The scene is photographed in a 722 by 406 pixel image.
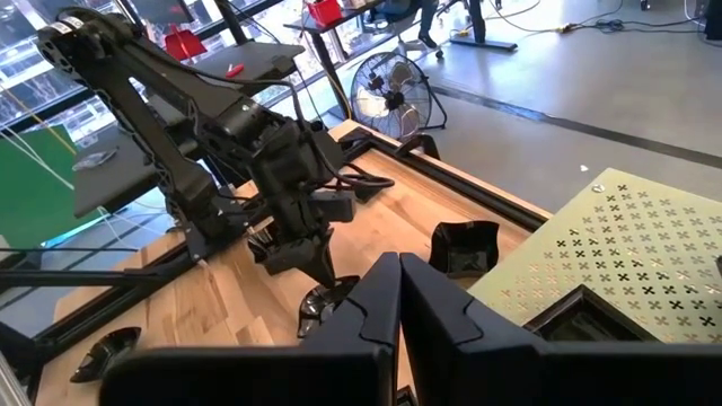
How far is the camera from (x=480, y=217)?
549 mm

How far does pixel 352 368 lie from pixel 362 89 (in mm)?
2315

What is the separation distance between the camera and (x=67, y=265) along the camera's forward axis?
2618 millimetres

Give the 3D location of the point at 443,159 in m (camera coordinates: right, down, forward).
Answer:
(0.456, -0.266, 2.200)

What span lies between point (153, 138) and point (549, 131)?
81.07 inches

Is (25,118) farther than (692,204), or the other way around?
(25,118)

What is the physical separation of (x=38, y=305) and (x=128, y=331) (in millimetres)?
2525

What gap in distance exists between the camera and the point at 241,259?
2.174ft

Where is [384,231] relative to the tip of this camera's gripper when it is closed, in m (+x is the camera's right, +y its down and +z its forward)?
(0.016, 0.027, 0.487)

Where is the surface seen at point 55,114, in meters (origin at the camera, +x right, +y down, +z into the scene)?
(-2.385, -0.683, 2.769)

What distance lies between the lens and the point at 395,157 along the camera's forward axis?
2.418 feet

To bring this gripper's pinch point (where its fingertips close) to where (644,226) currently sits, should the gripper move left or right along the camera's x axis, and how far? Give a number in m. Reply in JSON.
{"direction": "right", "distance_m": 0.201}

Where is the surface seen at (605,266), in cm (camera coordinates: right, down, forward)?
(17.3, 4.6, 26.5)

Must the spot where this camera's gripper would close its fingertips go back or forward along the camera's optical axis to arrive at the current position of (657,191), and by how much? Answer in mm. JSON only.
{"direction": "forward", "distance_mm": 187}

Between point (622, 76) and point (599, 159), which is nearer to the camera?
point (599, 159)

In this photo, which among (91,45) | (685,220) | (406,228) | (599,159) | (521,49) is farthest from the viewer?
(521,49)

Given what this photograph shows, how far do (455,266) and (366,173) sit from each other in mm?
302

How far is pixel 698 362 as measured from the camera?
0.115 ft

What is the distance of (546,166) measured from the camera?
186.7 cm

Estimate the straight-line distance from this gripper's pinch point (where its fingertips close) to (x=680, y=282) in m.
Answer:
0.24

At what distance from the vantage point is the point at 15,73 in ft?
8.57

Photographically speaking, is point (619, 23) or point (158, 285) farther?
point (619, 23)

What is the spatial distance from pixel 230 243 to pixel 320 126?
39.4cm

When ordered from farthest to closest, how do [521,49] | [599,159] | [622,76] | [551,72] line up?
[521,49], [551,72], [622,76], [599,159]

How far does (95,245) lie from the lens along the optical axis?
8.931 feet

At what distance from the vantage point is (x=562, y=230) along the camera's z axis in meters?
0.30

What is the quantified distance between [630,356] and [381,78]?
2347mm
